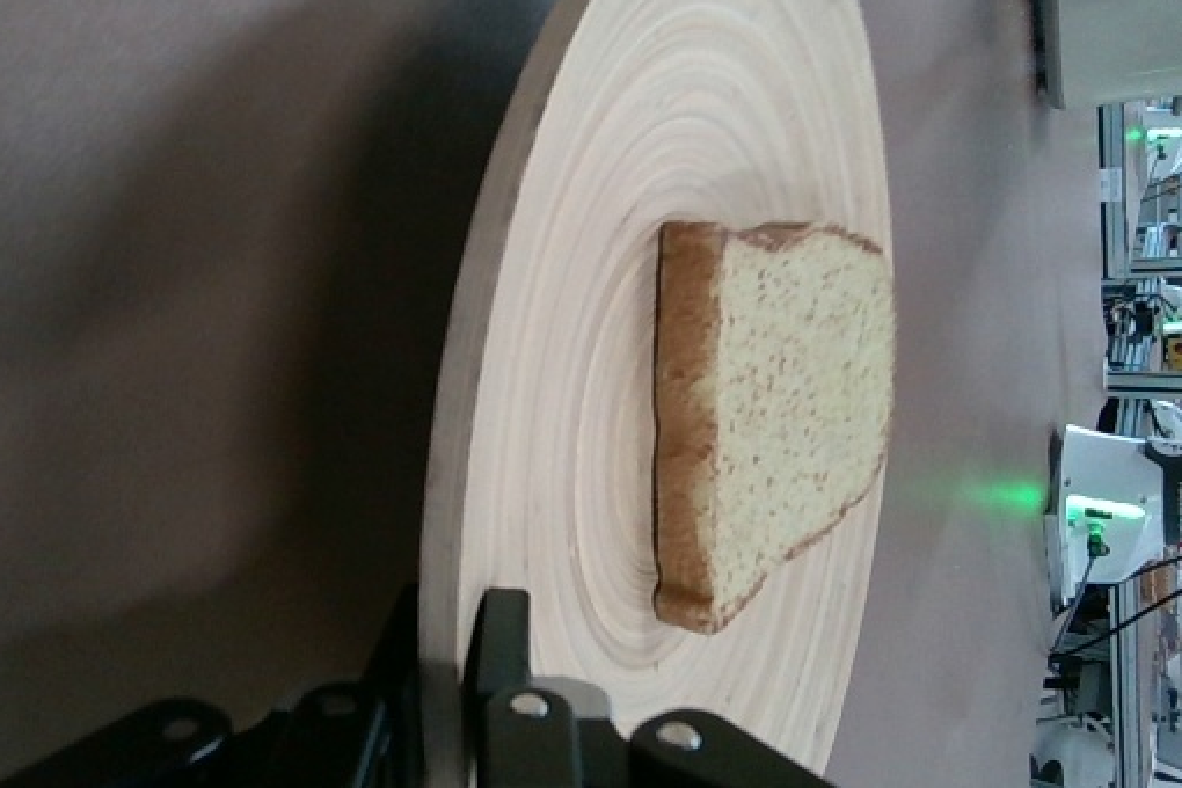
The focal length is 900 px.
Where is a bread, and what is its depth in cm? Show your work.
Location: (772, 399)
Edge pixels: (774, 225), (774, 568)
Size in the image = 568 - 225 = 343 px
Actual size ≈ 10.1 cm
Depth = focal length * actual size / size in the image = 900 * 10.1 / 343 = 26.5 cm
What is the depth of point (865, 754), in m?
0.50
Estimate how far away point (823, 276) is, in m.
0.28
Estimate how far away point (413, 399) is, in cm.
21.4
